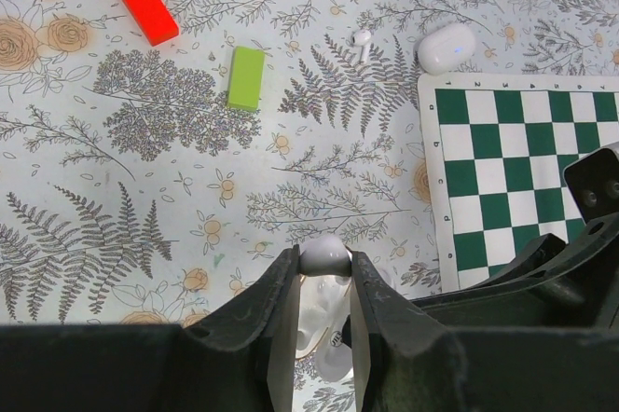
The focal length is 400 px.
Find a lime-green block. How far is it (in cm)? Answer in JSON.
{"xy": [250, 58], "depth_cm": 33.7}
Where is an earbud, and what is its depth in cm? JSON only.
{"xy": [362, 37], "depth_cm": 37.4}
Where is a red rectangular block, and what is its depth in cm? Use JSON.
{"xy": [148, 6], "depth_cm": 31.4}
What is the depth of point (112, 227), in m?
0.30
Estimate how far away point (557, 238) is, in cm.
20.3
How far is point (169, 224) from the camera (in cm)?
31.8
